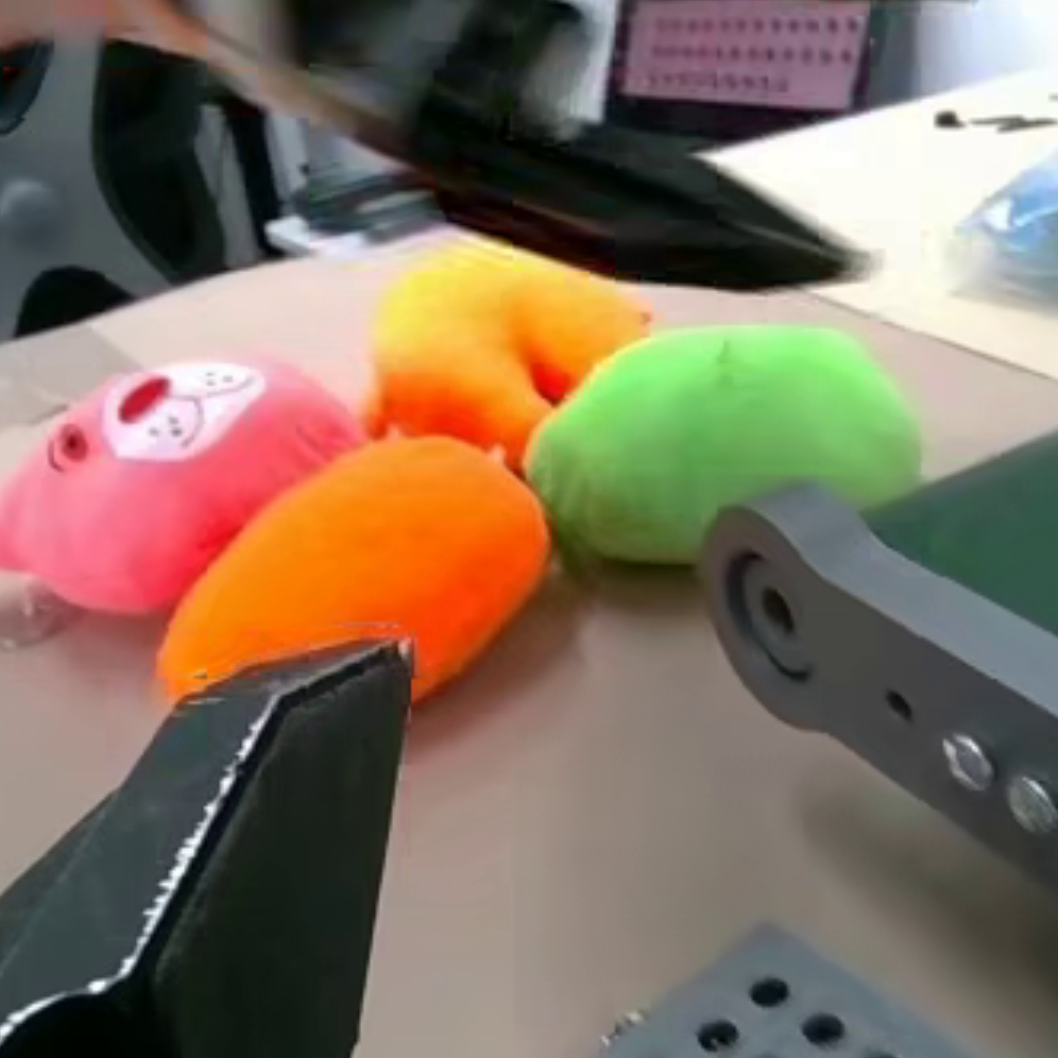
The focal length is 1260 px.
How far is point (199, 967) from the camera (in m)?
0.062
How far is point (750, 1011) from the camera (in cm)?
19.1
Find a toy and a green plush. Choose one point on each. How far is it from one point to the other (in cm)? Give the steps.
Toy: pixel (160, 466), depth ≈ 32.2 cm
Green plush: pixel (693, 422), depth ≈ 32.0 cm
Gap in the image plane ≈ 13.7 cm
Depth gap = 32.2 - 32.0 = 0.2 cm
Straight-line distance = √(gap in the image plane² + depth gap²) = √(13.7² + 0.2²) = 13.7 cm
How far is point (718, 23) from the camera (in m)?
1.018
